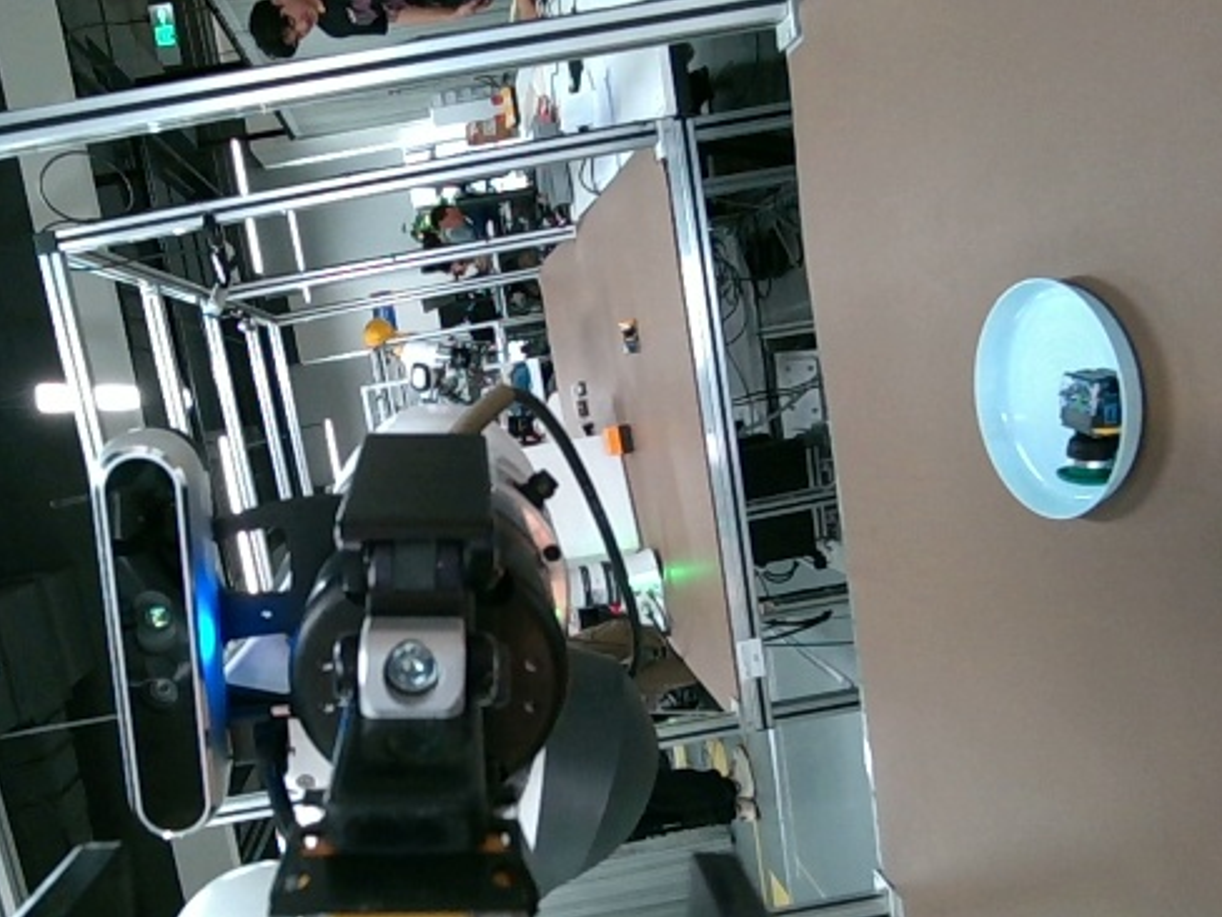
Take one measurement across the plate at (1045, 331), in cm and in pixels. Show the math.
Real size ≈ 17.7 cm
Edge pixels: (1059, 281), (1059, 517)
Size in the image = 517 - 281 = 236 px
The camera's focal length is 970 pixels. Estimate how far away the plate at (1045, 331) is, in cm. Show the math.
Depth = focal length * real size / size in the image = 970 * 17.7 / 236 = 72.8 cm
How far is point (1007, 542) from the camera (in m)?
0.854
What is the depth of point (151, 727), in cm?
27.9
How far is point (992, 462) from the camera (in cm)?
85.5
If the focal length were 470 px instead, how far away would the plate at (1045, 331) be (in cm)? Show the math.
Depth = focal length * real size / size in the image = 470 * 17.7 / 236 = 35.2 cm
